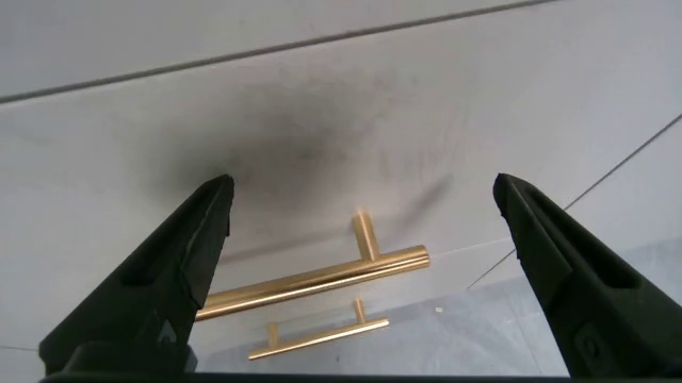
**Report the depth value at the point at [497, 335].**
~587 mm

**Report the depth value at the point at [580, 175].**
~208 mm

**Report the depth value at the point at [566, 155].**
~183 mm

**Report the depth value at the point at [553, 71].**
~123 mm

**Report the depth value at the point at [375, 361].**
~575 mm

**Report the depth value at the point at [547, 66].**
~121 mm

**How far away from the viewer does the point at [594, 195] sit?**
~250 mm

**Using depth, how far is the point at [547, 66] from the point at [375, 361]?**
~559 mm

